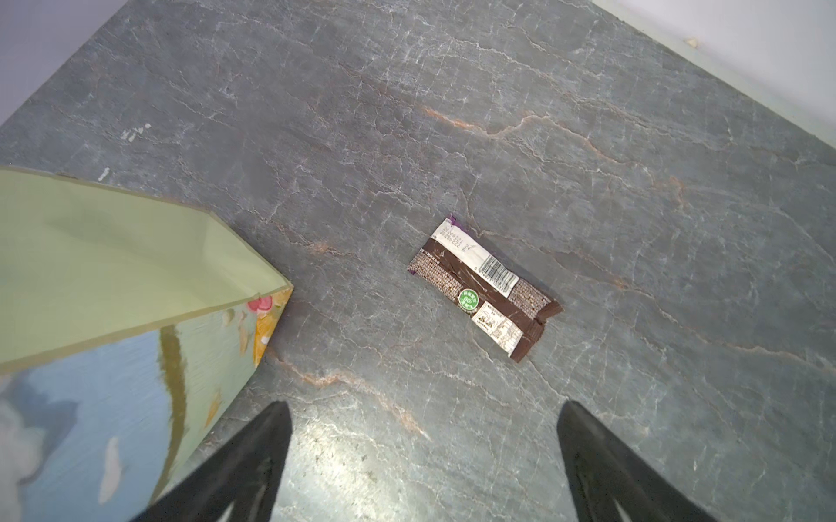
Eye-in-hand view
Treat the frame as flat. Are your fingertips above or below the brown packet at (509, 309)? Below.
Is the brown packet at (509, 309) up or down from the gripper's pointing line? Down.
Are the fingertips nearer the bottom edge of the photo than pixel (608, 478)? No.
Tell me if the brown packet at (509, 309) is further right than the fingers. Yes.
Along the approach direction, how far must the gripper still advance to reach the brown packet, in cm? Around 13.0 cm.
